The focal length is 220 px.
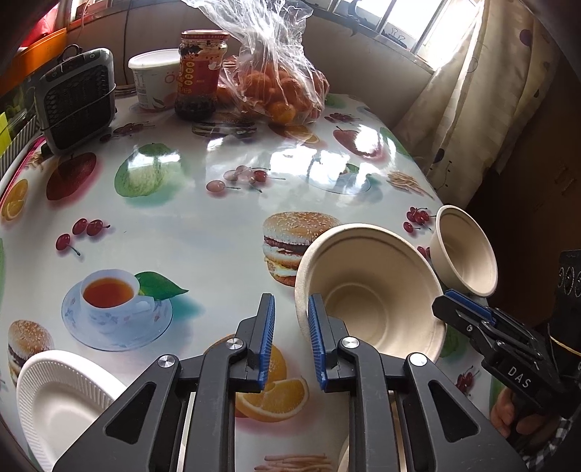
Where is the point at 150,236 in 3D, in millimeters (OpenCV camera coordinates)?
(-121, -7, 167)

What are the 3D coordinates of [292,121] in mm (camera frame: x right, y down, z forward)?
(5, -188, 307)

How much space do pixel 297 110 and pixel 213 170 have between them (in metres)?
0.174

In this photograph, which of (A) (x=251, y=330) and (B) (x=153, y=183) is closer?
(A) (x=251, y=330)

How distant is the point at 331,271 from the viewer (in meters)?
0.173

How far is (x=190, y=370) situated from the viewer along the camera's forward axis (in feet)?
0.216

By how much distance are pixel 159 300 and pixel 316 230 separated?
157 mm

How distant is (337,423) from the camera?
0.131m

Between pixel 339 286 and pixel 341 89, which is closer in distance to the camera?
pixel 339 286

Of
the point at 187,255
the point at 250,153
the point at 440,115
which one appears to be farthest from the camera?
the point at 440,115

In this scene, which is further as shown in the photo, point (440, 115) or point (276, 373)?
point (440, 115)

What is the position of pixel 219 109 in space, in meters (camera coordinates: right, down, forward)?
(-0.110, -0.211, 0.295)

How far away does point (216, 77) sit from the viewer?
0.230m

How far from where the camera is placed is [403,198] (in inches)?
11.81

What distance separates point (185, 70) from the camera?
7.77 inches

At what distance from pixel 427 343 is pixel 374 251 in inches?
3.63

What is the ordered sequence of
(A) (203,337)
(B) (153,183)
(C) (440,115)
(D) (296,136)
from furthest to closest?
(C) (440,115)
(D) (296,136)
(B) (153,183)
(A) (203,337)

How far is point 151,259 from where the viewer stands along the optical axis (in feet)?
0.519

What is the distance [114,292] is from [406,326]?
0.810 ft

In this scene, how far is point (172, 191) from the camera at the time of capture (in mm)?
197

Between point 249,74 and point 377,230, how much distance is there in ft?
0.953

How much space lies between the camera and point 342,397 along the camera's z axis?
0.144 meters

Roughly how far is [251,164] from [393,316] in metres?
0.221
